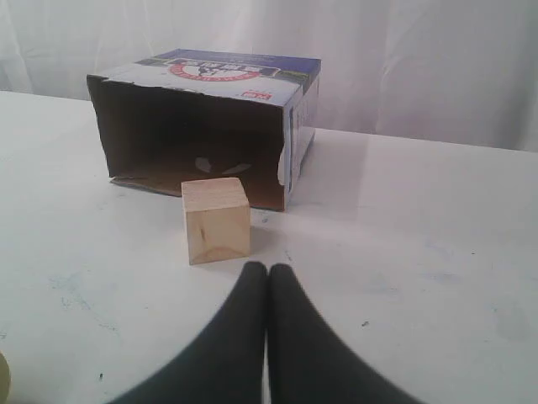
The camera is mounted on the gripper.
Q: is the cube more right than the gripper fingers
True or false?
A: False
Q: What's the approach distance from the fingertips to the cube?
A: 10.1 inches
